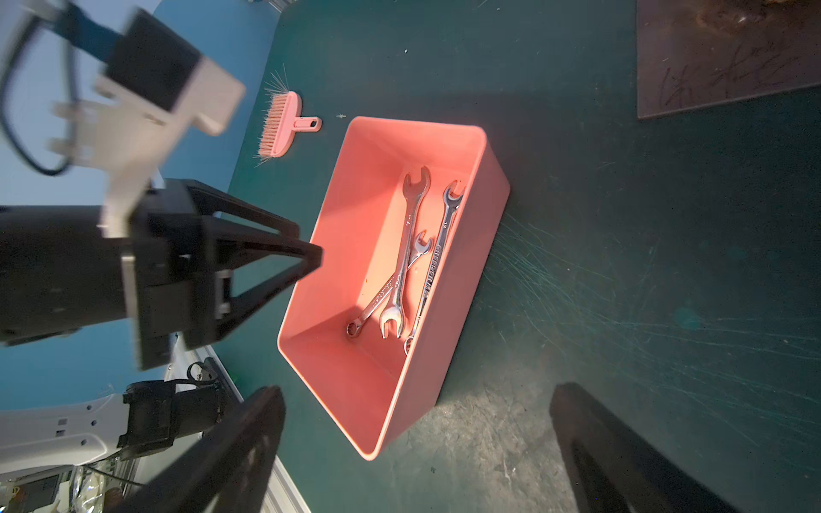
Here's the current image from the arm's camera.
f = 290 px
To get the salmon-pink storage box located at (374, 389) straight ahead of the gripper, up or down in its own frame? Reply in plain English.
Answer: For pointing at the salmon-pink storage box located at (374, 389), the required vertical shift in gripper coordinates is down.
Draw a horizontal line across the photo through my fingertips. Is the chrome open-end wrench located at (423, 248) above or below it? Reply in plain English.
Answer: In the photo, the chrome open-end wrench located at (423, 248) is above the fingertips.
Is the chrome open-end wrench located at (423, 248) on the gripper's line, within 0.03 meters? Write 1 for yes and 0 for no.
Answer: 0
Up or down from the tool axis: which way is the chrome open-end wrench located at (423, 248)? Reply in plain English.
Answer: To aim directly at the chrome open-end wrench located at (423, 248), the end effector must shift, in its own frame, down.
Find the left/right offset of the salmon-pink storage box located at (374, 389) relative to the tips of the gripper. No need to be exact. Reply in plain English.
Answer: For the fingers to line up with the salmon-pink storage box, the hand should shift 0.03 meters left.
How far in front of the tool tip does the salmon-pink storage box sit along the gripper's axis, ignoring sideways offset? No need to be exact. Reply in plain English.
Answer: Only counting the approach direction, the salmon-pink storage box is forward of the fingertip plane by 0.13 meters.
